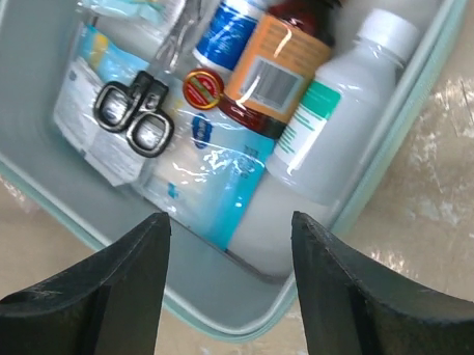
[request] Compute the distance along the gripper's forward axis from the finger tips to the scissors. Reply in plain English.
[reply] Roughly 12cm.
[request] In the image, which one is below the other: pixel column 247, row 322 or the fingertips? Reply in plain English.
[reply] In the image, pixel column 247, row 322 is below the fingertips.
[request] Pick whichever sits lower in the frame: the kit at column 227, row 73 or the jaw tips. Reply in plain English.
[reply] In the frame, the jaw tips appear lower than the kit at column 227, row 73.
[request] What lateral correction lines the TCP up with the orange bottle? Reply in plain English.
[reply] 3cm to the right or so.
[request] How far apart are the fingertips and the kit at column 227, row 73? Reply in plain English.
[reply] Something like 13cm.
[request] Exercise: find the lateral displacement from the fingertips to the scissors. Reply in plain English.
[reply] 7cm to the left or so.
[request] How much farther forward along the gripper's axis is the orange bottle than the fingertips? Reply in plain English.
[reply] The orange bottle is 11cm ahead.
